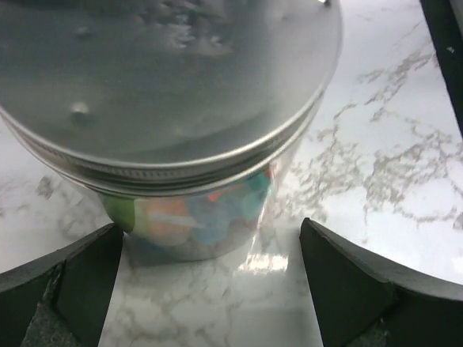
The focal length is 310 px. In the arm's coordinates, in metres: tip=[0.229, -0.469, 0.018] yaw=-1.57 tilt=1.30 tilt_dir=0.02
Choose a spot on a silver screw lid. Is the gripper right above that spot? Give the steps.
Silver screw lid: at (154, 79)
Spot straight below the gripper: (210, 229)
Offset right in the image ≈ -0.004 m
Offset up in the image ≈ 0.004 m
Image right, in the arm's axes = (cos(yaw), sin(yaw)) = (cos(-1.57), sin(-1.57)) = (0.001, -1.000)
Image up, in the arm's axes = (-sin(yaw), cos(yaw)) = (1.000, 0.001)
Move = offset right × image right + offset up × image up = -0.004 × (0.001, -1.000) + 0.004 × (1.000, 0.001) = (0.004, 0.004) m
Goal = tip + move = (0.229, -0.469) + (0.004, 0.004) = (0.233, -0.465) m
Distance to move = √(0.004² + 0.004²) = 0.006 m
Lined up (within 0.02 m)? 0.006 < 0.02, so yes
